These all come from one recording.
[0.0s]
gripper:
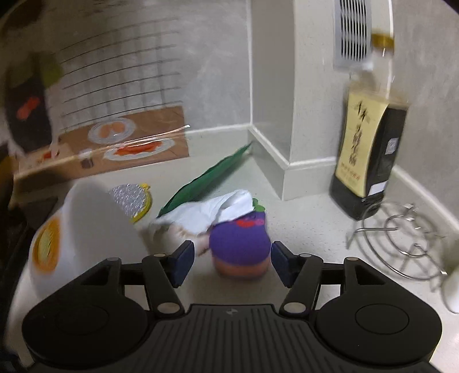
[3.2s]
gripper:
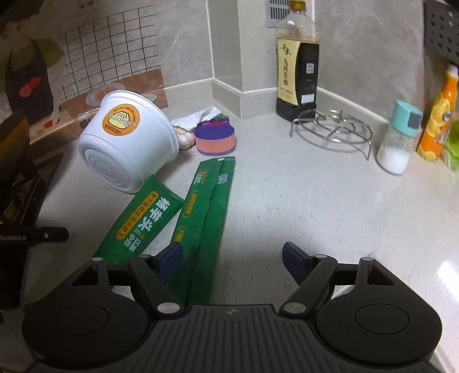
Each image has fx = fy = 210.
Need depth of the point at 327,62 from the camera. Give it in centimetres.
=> 39.6
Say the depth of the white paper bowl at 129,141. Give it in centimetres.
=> 22.3
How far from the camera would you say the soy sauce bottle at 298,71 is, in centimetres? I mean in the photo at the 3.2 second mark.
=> 35.1
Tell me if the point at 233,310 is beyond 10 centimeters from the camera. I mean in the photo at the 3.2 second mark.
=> no
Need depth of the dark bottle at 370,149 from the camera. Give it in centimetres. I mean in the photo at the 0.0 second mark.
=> 22.5
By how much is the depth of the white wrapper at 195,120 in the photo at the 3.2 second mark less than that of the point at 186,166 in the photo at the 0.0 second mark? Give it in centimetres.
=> 7.2
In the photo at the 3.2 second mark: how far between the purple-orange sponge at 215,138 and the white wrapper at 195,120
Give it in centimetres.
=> 5.9
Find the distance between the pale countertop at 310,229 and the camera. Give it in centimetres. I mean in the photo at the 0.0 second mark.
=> 28.6
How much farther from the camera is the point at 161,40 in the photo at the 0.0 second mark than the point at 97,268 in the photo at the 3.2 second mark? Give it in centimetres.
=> 25.0
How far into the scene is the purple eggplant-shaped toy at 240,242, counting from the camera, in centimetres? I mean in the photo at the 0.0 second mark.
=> 23.1
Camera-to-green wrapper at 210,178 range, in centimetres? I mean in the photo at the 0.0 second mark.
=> 34.8
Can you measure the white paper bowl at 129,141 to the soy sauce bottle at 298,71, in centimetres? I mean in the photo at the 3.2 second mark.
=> 32.7
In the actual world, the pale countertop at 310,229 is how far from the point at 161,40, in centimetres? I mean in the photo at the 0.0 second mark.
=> 43.2
